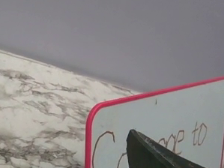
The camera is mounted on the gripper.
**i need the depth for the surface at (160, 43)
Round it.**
95 cm

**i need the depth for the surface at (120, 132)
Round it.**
42 cm

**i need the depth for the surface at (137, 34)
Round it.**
91 cm

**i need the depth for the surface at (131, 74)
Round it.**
100 cm

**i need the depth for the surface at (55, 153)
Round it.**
64 cm

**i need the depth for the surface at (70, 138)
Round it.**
70 cm

